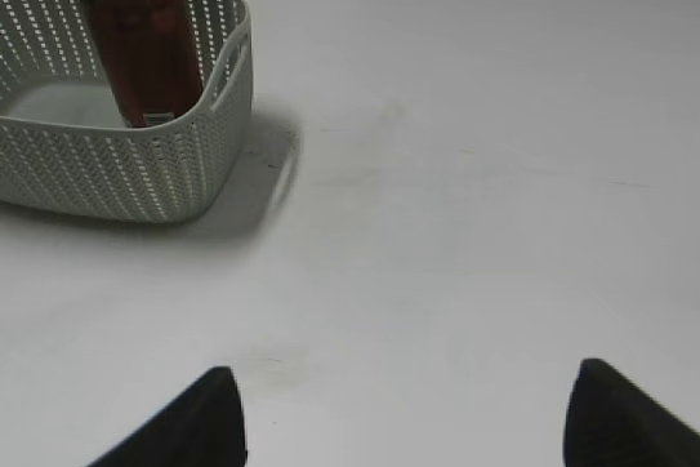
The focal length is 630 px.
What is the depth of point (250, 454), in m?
0.324
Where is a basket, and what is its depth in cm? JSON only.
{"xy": [142, 173], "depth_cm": 35.4}
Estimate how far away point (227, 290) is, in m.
0.382
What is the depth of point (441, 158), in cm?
45.6
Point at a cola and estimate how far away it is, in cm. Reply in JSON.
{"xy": [150, 57], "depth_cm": 35.6}
